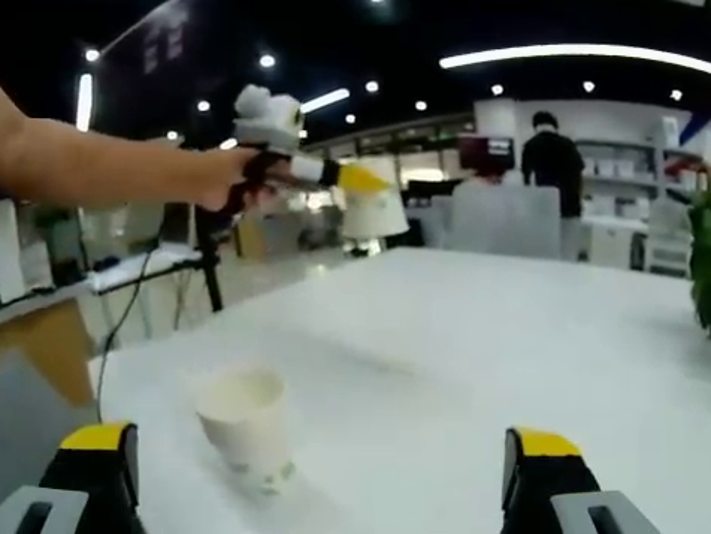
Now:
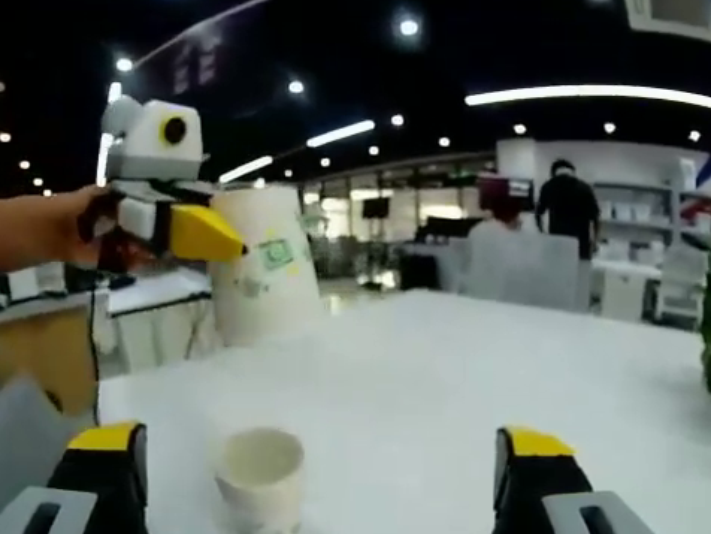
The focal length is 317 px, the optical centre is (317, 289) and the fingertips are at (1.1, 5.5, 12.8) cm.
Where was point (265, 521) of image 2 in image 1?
[252, 462]
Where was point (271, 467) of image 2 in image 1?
[255, 405]
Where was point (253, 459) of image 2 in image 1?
[237, 399]
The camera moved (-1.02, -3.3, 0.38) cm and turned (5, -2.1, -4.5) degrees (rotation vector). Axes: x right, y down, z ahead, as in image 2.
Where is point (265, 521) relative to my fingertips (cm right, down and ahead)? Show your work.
Same point in image 1: (252, 462)
Lens distortion: too large to triangulate
Estimated depth ~ 19.0 cm
Right of the camera ~ -4.0 cm
Down from the camera ~ 17.5 cm
From the fingertips = (right, down, depth) - fingertips = (-4.0, 17.5, 19.0) - (1.1, 5.5, 12.8) = (-5.1, 12.0, 6.2) cm
Between the fingers? no
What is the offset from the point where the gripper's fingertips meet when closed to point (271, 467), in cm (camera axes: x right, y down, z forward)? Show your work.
Same point in image 1: (255, 405)
Lens distortion: too large to triangulate
Estimated depth ~ 22.0 cm
Right of the camera ~ -3.7 cm
Down from the camera ~ 14.0 cm
From the fingertips = (right, down, depth) - fingertips = (-3.7, 14.0, 22.0) - (1.1, 5.5, 12.8) = (-4.8, 8.5, 9.2) cm
Between the fingers? no
